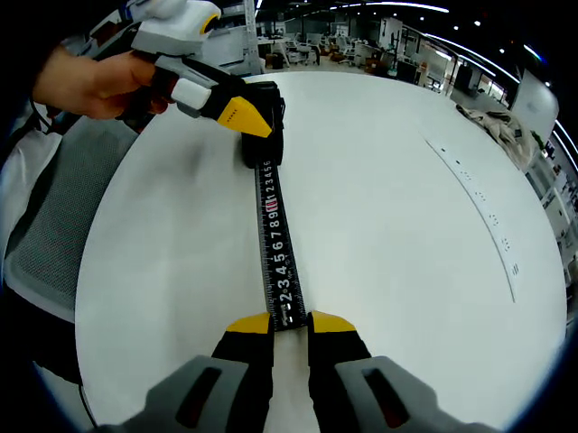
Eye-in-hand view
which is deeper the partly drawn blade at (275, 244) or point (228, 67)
point (228, 67)
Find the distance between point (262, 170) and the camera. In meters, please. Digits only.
0.190
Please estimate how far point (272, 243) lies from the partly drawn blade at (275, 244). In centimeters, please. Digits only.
0.3
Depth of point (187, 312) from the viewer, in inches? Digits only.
5.0
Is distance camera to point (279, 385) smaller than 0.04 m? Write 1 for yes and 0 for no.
0
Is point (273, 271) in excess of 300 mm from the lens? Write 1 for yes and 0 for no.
0
